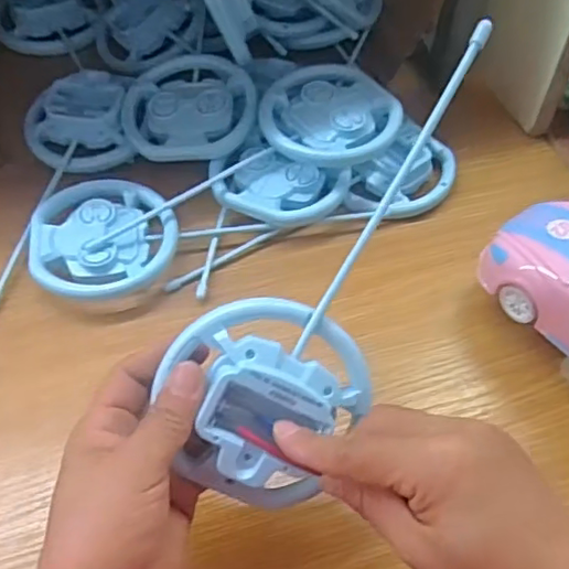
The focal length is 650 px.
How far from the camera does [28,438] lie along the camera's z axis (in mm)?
392

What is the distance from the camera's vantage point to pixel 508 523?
0.232m

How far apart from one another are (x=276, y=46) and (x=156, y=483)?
0.442 meters

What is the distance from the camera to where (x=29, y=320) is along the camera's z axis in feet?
1.484

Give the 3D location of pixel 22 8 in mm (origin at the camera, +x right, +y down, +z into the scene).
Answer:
(-238, -248, 630)

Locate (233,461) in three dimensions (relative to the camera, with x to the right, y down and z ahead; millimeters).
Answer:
(-23, 82, 291)

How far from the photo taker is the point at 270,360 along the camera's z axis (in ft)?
0.970

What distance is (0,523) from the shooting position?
358 mm

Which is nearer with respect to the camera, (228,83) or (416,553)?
(416,553)

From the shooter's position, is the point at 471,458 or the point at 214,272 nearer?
the point at 471,458

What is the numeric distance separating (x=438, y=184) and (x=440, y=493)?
1.075 feet

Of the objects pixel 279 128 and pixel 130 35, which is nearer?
pixel 279 128

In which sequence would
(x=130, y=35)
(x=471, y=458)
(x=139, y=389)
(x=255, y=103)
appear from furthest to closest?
1. (x=130, y=35)
2. (x=255, y=103)
3. (x=139, y=389)
4. (x=471, y=458)

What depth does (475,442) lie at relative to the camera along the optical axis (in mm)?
249

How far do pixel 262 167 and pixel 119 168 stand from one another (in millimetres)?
119

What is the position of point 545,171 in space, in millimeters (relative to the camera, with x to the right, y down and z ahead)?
(210, -89, 527)

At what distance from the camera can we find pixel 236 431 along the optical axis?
0.961 feet

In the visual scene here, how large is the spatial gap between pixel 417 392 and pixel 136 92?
1.075 feet

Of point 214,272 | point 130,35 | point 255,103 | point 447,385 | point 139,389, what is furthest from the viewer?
point 130,35

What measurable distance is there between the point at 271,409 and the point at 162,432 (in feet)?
0.173

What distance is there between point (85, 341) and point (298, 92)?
0.820ft

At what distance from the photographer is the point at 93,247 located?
1.481ft

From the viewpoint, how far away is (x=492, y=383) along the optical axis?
16.82 inches
